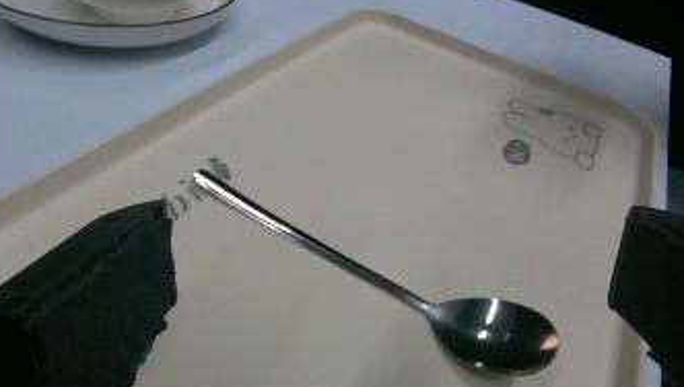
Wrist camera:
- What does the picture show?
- A metal spoon lies on a beige tray between two dark gripper fingers, with part of a white dish behind the tray.
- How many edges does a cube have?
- A cube has 12 edges.
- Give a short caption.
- Metal spoon on a tray
- How far into the scene is the spoon at (367,276), counting from the camera? Give it in cm. A rough figure will do. Use a full sentence.
- The camera is separated from the spoon at (367,276) by 20cm.
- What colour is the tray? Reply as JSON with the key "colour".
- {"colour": "beige"}
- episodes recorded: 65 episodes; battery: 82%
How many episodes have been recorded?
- 65 episodes
